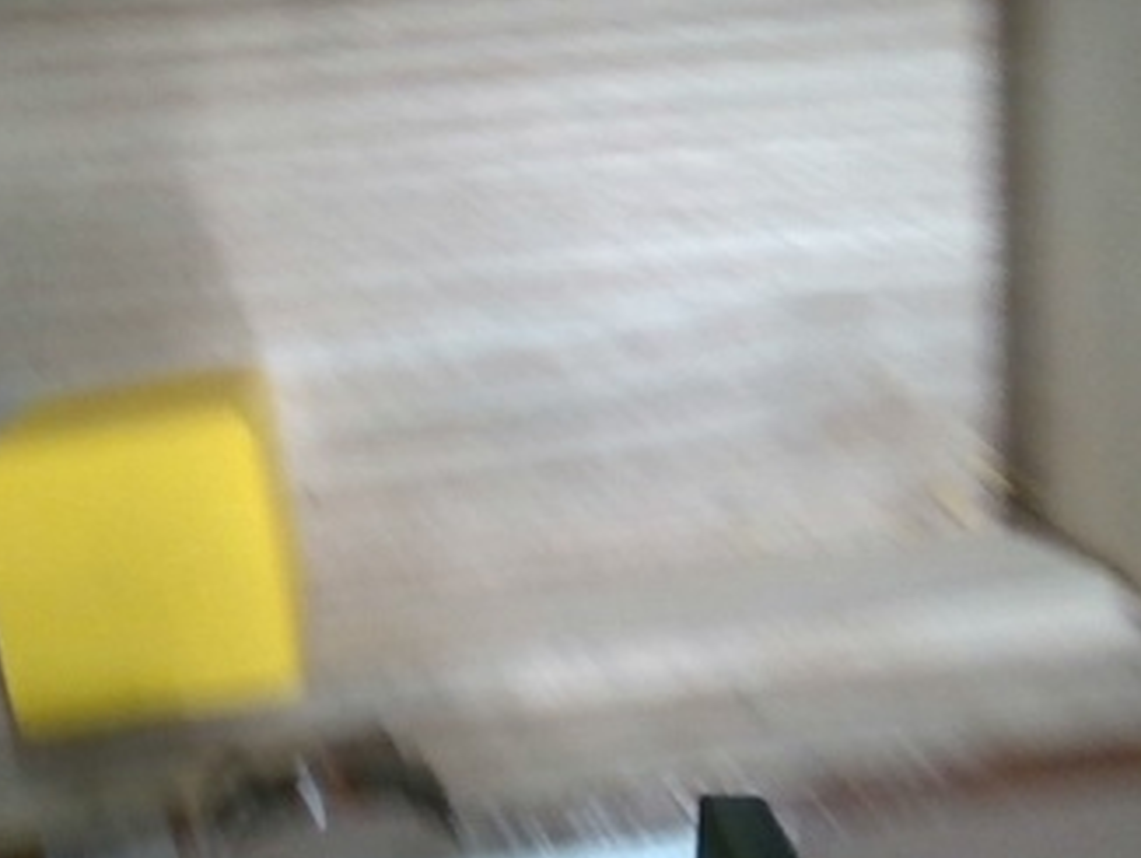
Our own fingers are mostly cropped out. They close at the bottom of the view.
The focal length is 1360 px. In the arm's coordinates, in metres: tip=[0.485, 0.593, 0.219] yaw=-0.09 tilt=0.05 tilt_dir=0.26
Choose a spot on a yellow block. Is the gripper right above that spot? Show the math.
Yellow block: pixel (131, 523)
Where the gripper would land: (314, 645)
Error right in the picture ≈ -0.029 m
Error up in the picture ≈ 0.023 m
Picture right, in the arm's axes = (cos(yaw), sin(yaw)) = (cos(-0.09), sin(-0.09)) = (0.996, -0.090)
Picture up, in the arm's axes = (-sin(yaw), cos(yaw)) = (0.090, 0.996)
Move = error right · picture right + error up · picture up = -0.029 · (0.996, -0.090) + 0.023 · (0.090, 0.996) = (-0.027, 0.026) m
Goal = tip + move = (0.485, 0.593) + (-0.027, 0.026) = (0.458, 0.619) m
Length of the move = √((-0.027)² + 0.026²) = 0.037 m
Lined up (within 0.02 m)? 0.037 ≥ 0.02, so no
